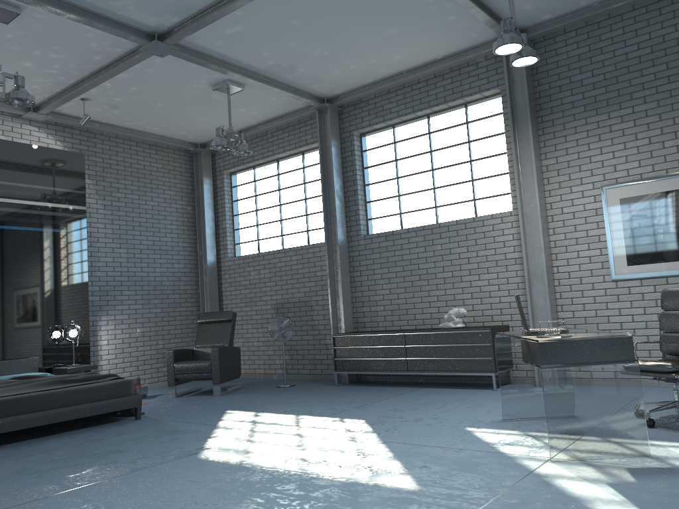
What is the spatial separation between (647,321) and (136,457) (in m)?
4.97

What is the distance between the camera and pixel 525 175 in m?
6.58

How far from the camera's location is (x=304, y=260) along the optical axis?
8.88 metres

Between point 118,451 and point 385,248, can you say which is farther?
point 385,248

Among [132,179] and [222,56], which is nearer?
[222,56]

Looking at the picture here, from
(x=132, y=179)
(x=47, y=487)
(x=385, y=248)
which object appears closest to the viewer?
(x=47, y=487)

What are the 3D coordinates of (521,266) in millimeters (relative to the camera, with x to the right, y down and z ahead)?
(2104, 142, 6797)

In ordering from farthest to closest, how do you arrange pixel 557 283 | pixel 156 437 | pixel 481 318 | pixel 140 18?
pixel 481 318
pixel 557 283
pixel 140 18
pixel 156 437

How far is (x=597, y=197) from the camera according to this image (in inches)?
248

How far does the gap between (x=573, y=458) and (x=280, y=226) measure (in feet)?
21.8

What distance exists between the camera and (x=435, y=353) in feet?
22.5

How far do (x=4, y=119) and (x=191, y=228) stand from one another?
3.24 meters

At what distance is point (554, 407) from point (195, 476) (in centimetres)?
227

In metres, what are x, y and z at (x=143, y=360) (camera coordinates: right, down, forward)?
(-3.01, 1.63, 9.03)

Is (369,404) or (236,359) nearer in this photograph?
(369,404)

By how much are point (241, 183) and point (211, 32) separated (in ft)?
13.3

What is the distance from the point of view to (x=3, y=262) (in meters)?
7.47

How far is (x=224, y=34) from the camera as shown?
629 cm

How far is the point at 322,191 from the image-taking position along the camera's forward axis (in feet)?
27.3

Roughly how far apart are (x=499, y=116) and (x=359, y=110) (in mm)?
2048

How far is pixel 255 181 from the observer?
9.86 metres

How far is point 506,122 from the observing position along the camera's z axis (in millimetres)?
6967

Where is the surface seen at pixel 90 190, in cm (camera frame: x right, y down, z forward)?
(-367, -94, 867)
